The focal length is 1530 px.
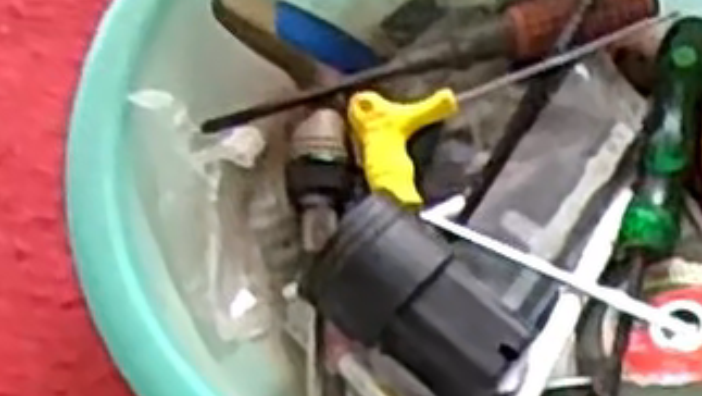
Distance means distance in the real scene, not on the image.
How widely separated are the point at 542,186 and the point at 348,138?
0.084 metres

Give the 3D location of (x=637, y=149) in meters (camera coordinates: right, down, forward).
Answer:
(0.122, -0.021, 0.644)

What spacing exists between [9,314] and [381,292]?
179 mm

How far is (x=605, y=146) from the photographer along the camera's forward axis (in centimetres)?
64.1

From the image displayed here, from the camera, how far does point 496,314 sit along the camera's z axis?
1.950 ft

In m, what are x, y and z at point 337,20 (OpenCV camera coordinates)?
(-0.006, -0.080, 0.694)

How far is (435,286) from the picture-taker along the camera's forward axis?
0.585 meters

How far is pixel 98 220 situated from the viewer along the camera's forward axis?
572 mm

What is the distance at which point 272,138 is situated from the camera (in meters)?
0.676

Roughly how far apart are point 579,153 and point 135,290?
0.655 feet

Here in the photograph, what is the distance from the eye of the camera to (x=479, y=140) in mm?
656

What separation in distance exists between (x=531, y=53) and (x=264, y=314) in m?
0.159

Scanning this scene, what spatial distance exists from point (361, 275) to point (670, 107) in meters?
0.160

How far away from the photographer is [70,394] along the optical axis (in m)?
0.655

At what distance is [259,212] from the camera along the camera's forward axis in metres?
0.662

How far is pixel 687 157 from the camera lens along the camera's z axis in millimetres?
637

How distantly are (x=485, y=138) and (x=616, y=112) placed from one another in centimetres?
5.7

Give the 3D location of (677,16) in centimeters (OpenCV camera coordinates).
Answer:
(14.3, -8.0, 66.7)
